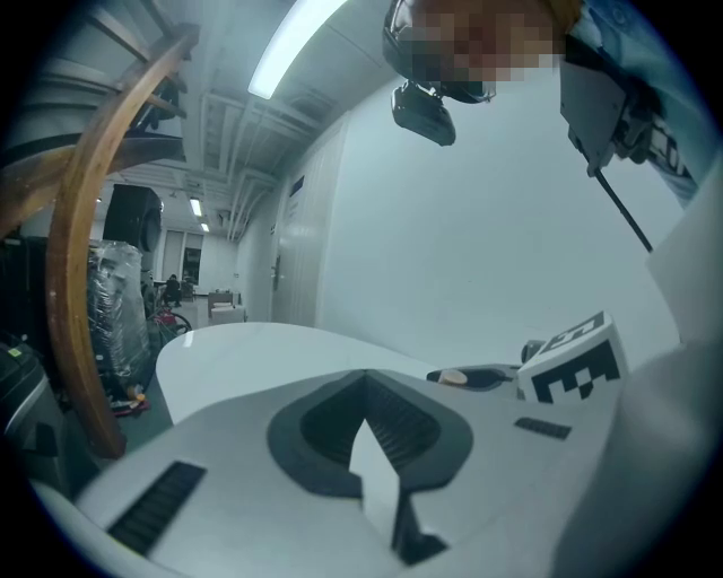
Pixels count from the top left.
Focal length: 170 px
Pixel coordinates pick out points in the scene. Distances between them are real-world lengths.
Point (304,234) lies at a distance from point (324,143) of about 63.3 cm.
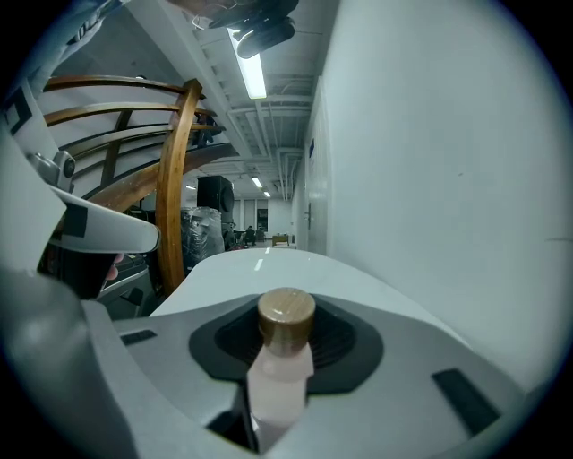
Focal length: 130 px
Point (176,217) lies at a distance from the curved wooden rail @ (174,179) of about 26.9 cm.
